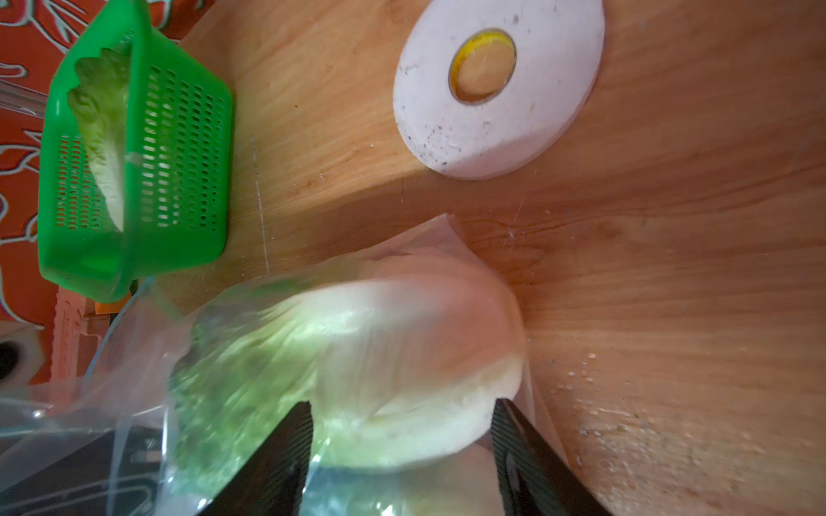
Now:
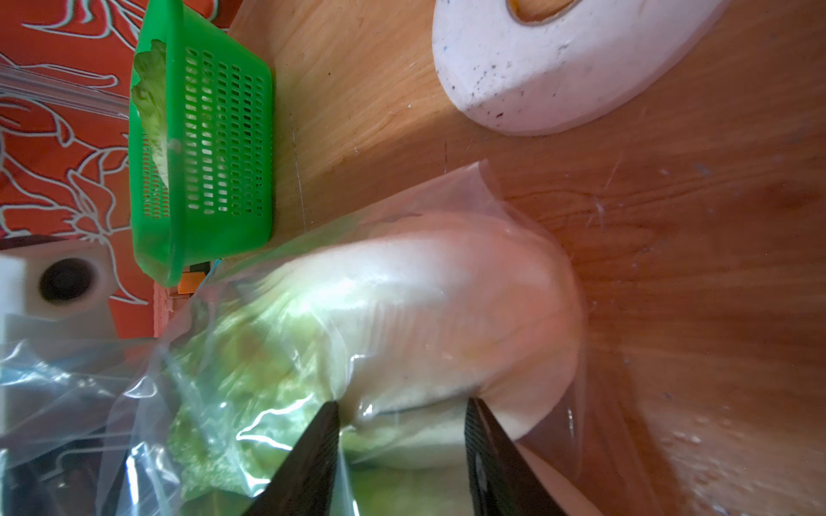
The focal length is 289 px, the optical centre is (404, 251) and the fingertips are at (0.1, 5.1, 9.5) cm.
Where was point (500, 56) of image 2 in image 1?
[444, 121]
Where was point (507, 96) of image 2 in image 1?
[449, 151]
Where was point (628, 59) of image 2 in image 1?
[525, 140]
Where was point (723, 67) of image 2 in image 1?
[575, 151]
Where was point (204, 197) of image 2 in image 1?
[158, 210]
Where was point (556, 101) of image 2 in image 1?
[482, 159]
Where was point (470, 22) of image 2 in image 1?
[423, 92]
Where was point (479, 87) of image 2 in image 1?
[429, 141]
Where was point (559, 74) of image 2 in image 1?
[484, 141]
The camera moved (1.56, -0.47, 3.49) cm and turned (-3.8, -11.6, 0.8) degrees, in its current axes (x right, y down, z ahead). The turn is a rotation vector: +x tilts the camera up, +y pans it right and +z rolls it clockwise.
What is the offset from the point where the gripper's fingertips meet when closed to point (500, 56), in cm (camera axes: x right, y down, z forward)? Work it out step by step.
Match in image 1: (444, 121)
Lens distortion: small
Corrected for the turn = (444, 121) rotated by (3.8, 11.6, -0.8) degrees = (507, 89)
Shift in y = 89 − 56 = 33 px
Pixels from centre = 89 − 251 = -162 px
Depth = (focal length × move down − pixels from centre × move ahead) ÷ shift = (289 × (-0.47) − (-162) × 3.49) ÷ 33 = (-135.83 − (-565.38)) ÷ 33 = 429.55 ÷ 33 = 13.0 cm
Right of the camera ≈ 4.3 cm
Down from the camera ≈ -8.2 cm
From the fingertips = (right, down, depth) − fingertips = (4.3, -8.2, 13.0) − (0.1, 5.1, 9.5) = (4.2, -13.3, 3.5) cm
Would closing now pinch that exact spot? no
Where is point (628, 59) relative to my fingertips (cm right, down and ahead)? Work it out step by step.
Match in image 1: (525, 140)
Lens distortion: small
Corrected for the turn = (525, 140) rotated by (3.8, 11.6, -0.8) degrees = (605, 100)
Shift in y = 100 − 59 = 41 px
Pixels from centre = 100 − 251 = -151 px
Depth = (focal length × move down − pixels from centre × move ahead) ÷ shift = (289 × (-0.47) − (-151) × 3.49) ÷ 41 = (-135.83 − (-526.99)) ÷ 41 = 391.16 ÷ 41 = 9.5 cm
Right of the camera ≈ 7.5 cm
Down from the camera ≈ -5.9 cm
From the fingertips = (right, down, depth) − fingertips = (7.5, -5.9, 9.5) − (0.1, 5.1, 9.5) = (7.4, -11.0, 0.0) cm
Would closing now pinch that exact spot? no
